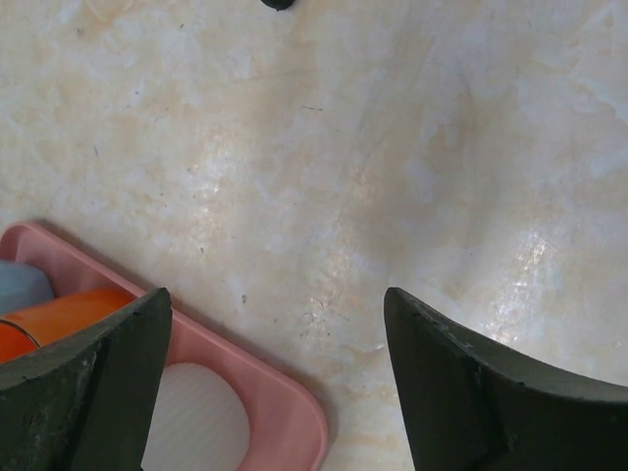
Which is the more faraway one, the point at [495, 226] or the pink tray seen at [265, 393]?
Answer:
The pink tray seen at [265, 393].
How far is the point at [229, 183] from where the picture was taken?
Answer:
Approximately 27.2 cm.
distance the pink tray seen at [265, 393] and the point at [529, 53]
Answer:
Approximately 24.7 cm.
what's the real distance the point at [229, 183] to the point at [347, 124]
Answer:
Approximately 8.5 cm.
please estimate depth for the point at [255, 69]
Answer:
Approximately 25.5 cm.
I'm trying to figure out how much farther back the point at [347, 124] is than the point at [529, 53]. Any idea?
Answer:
Approximately 3.3 cm.
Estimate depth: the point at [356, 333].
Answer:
Approximately 25.9 cm.
